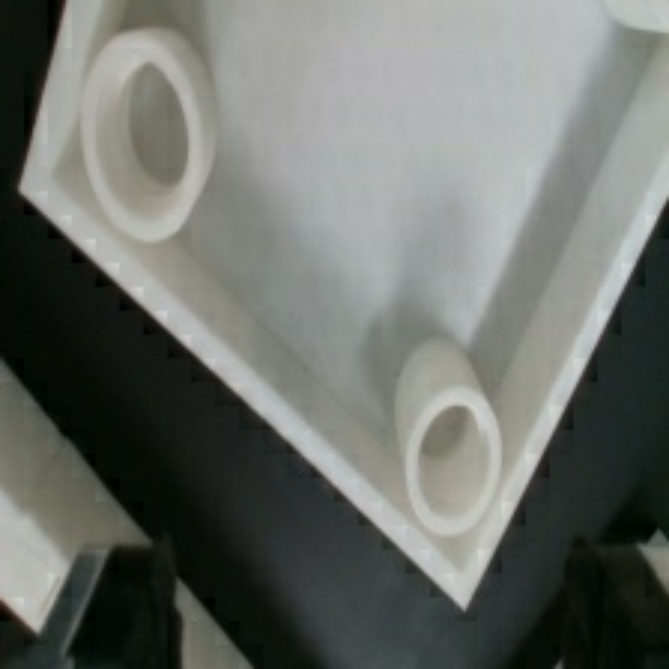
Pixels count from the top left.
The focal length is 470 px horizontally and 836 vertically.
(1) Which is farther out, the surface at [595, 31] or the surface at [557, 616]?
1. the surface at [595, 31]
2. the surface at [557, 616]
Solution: 2
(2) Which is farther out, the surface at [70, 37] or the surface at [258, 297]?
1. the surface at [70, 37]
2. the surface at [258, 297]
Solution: 2
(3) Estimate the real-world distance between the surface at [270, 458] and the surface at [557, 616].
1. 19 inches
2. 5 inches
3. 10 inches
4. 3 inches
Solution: 2
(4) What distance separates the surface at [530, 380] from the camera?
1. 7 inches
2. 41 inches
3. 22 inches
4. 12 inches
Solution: 1
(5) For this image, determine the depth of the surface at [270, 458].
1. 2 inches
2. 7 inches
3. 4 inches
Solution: 2
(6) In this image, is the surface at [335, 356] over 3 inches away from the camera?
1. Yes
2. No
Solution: 1
